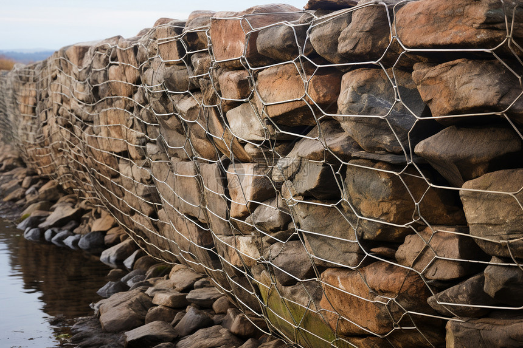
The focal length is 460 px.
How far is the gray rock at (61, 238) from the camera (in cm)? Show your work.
Endpoints: (67, 230), (56, 245)
Physical size ≈ 23.1 cm
Size in pixels = √((67 - 56)² + (245 - 230)²) = 19 px
Distance = focal length × physical size / size in pixels = 460 × 23.1 / 19 = 559.3 cm
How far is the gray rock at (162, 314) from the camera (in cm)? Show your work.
Endpoints: (146, 312), (178, 311)
Physical size ≈ 22.2 cm
Size in pixels = √((178 - 146)² + (312 - 311)²) = 32 px
Distance = focal length × physical size / size in pixels = 460 × 22.2 / 32 = 319.1 cm
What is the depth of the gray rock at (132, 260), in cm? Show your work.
Endpoints: (141, 249), (126, 268)
Physical size ≈ 23.4 cm
Size in pixels = √((141 - 126)² + (268 - 249)²) = 24 px
Distance = focal length × physical size / size in pixels = 460 × 23.4 / 24 = 448.5 cm
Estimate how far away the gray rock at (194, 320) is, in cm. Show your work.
Endpoints: (174, 328), (209, 314)
Physical size ≈ 24.6 cm
Size in pixels = √((209 - 174)² + (328 - 314)²) = 38 px
Distance = focal length × physical size / size in pixels = 460 × 24.6 / 38 = 297.8 cm
